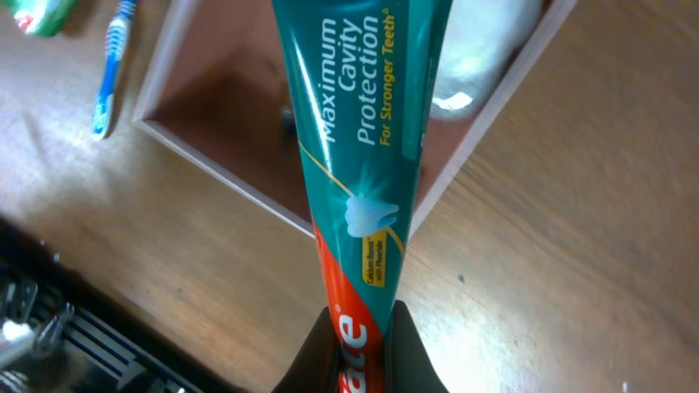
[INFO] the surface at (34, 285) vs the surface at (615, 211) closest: surface at (615, 211)
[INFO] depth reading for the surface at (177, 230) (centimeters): 35.9
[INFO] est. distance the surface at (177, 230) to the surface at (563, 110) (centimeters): 36.4
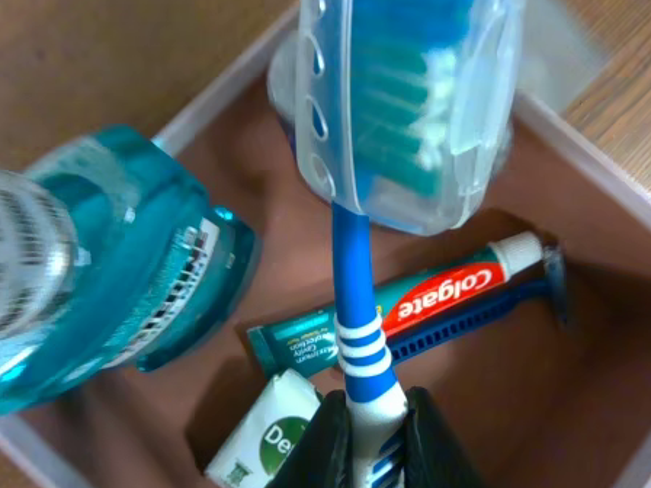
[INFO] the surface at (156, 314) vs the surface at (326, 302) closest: surface at (156, 314)
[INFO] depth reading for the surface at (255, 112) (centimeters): 19.2
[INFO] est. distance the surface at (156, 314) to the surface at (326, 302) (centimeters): 10.9
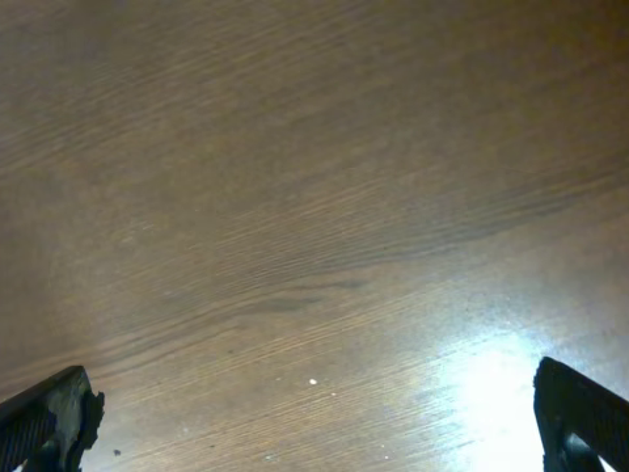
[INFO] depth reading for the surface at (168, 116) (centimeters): 31.4
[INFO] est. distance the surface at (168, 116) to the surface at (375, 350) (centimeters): 23.9
